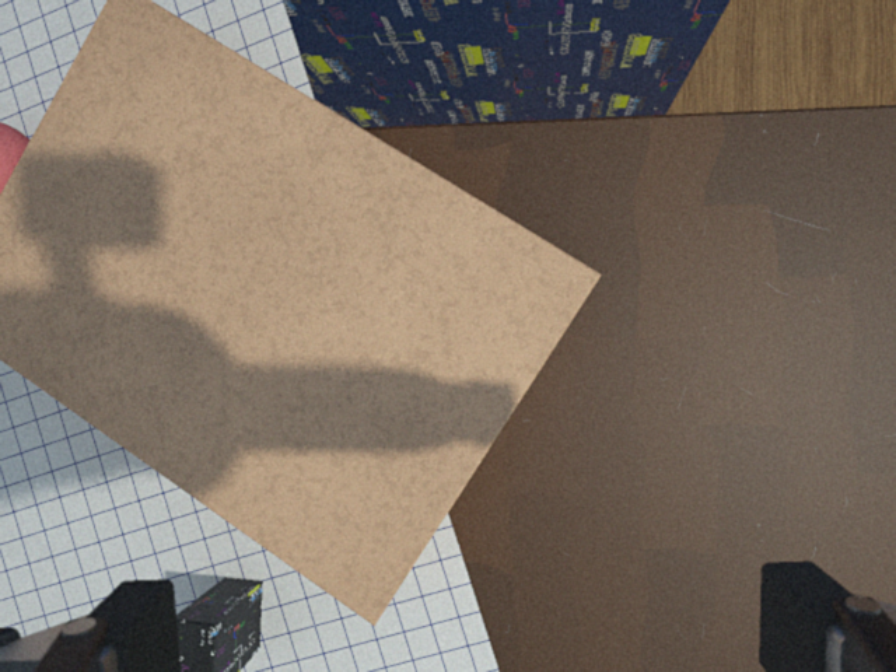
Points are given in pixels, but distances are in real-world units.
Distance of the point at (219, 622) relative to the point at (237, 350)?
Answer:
approx. 12.2 centimetres
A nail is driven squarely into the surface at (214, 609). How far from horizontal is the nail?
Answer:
approx. 0 deg
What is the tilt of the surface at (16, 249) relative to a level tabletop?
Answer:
approx. 0 deg
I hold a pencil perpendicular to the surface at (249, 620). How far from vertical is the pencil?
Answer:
approx. 90 deg
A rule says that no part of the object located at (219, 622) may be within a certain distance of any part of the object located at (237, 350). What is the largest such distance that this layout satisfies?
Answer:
approx. 4.1 centimetres
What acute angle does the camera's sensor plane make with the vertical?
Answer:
approx. 82 deg
